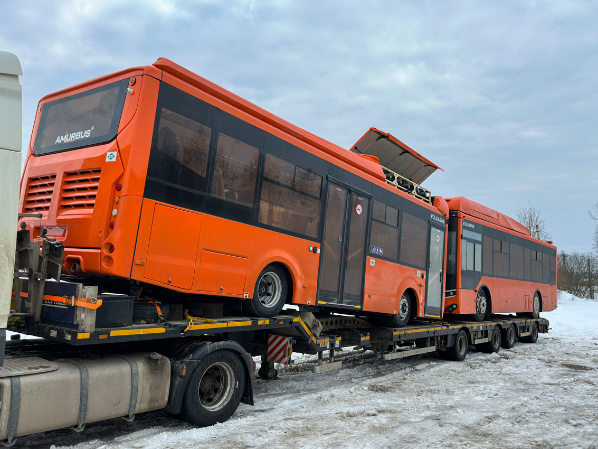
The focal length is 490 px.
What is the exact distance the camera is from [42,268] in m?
4.74

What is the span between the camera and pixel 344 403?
22.1 feet

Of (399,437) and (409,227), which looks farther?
(409,227)

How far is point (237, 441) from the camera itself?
4.95m

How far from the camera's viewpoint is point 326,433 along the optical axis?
532 centimetres

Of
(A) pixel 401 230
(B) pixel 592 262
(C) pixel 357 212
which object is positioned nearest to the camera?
(C) pixel 357 212

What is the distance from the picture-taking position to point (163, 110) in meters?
5.16

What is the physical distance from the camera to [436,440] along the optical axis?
17.1 ft

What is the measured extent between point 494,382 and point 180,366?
620 centimetres

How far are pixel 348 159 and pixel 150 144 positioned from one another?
419 cm

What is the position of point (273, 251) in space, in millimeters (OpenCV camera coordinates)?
(-331, 357, 6492)

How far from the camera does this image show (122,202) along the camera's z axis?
4773 millimetres

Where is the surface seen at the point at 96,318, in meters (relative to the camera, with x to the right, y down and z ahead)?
(-1.85, 0.86, 4.56)

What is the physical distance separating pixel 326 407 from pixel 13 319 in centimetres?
383

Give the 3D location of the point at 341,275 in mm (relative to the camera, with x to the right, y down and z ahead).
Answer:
(690, 828, 8012)

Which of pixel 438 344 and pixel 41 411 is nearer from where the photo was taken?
pixel 41 411

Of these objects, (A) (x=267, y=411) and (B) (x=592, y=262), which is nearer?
(A) (x=267, y=411)

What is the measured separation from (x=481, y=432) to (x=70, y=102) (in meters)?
6.10

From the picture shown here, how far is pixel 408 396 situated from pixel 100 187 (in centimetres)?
532

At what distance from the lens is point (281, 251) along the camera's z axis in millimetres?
6634

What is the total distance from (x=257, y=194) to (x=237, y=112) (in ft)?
3.40

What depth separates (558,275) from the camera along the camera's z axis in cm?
3999

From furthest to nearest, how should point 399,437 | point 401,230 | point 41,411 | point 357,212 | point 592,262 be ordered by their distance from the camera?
point 592,262
point 401,230
point 357,212
point 399,437
point 41,411
